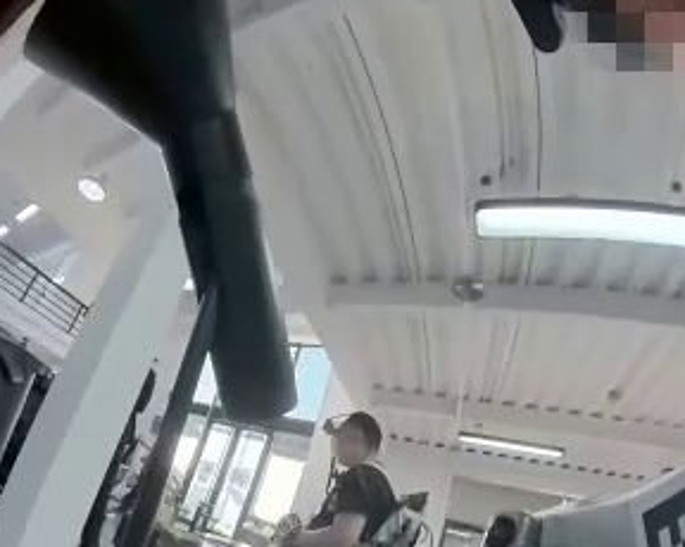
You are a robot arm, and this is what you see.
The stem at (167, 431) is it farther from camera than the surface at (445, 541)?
Nope.

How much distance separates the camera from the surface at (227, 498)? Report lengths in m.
Approx. 5.317m.

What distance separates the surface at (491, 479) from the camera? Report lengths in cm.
Approx. 527.3cm.

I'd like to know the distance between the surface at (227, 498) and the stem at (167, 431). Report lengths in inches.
Approx. 262.9in.

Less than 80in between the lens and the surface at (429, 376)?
Nope.

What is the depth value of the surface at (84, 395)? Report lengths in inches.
Approx. 31.5in.

